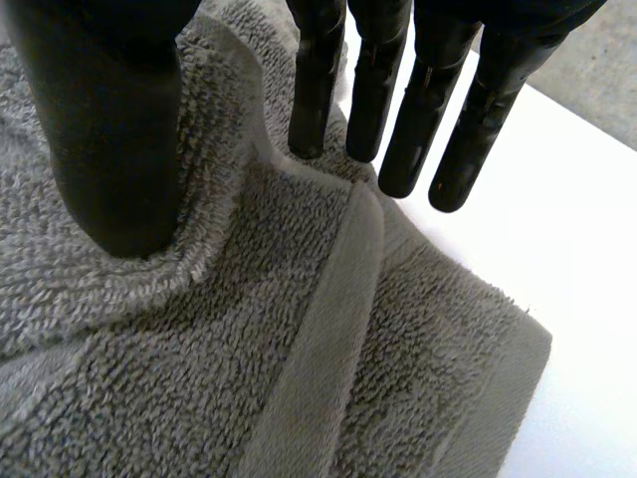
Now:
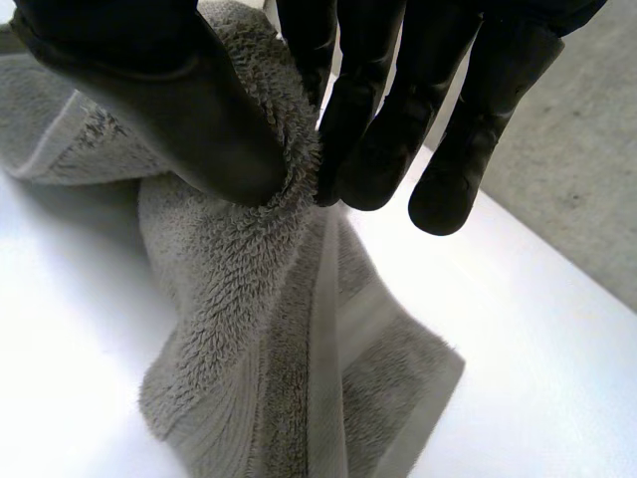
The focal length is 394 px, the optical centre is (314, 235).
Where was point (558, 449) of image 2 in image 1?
out of view
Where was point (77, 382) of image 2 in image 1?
out of view
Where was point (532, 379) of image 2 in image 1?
out of view
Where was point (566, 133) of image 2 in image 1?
out of view
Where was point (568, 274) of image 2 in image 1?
out of view
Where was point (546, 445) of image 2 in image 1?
out of view
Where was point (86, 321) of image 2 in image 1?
out of view
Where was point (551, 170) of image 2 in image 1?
out of view
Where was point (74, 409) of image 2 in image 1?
out of view
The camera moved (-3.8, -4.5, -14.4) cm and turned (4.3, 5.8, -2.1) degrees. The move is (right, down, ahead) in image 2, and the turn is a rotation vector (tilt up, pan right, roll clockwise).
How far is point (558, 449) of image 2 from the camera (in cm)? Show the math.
Same point in image 1: out of view, so can't triangulate
Estimated depth ≈ 29.9 cm
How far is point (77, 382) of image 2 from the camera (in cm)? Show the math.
Same point in image 1: out of view, so can't triangulate
Estimated depth ≈ 19.8 cm
